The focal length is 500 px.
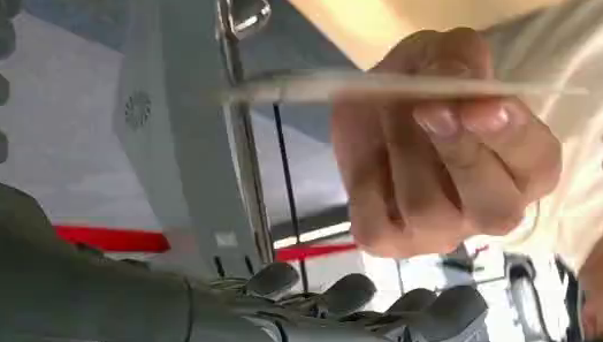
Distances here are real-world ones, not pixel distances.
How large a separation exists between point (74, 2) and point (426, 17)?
1.36 meters

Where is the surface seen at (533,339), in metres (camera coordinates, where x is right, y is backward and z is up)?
(0.828, -1.697, -0.600)

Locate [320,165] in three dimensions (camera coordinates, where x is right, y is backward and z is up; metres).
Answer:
(0.151, -3.758, 0.042)

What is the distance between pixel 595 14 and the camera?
589mm

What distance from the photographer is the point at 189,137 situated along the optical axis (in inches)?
46.21

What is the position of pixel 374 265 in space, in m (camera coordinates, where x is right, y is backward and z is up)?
(0.788, -5.255, -1.008)

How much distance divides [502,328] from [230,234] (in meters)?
4.60

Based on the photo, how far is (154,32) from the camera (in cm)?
121.5

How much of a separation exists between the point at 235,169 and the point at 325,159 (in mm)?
2409

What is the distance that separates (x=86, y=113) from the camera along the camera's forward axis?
232.4cm

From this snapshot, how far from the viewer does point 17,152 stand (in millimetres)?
2588

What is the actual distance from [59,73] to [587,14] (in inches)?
73.55

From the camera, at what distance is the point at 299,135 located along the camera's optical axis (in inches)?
120.39

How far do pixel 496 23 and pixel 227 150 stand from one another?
794 mm

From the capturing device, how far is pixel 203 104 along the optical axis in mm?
1254

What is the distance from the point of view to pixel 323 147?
3414 mm

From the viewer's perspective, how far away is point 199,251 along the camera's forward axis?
1.06 meters
